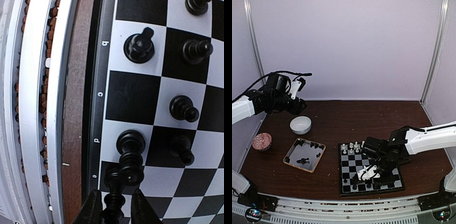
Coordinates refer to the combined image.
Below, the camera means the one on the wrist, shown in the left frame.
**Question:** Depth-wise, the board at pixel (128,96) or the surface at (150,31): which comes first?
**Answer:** the surface at (150,31)

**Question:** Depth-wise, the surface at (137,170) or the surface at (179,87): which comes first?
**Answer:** the surface at (137,170)

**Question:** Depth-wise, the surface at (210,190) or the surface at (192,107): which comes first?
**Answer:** the surface at (192,107)

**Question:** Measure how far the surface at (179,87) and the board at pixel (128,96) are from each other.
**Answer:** 3.3cm

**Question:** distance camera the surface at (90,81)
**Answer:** 9.6cm

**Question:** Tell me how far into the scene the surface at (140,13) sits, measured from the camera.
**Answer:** 8.2cm

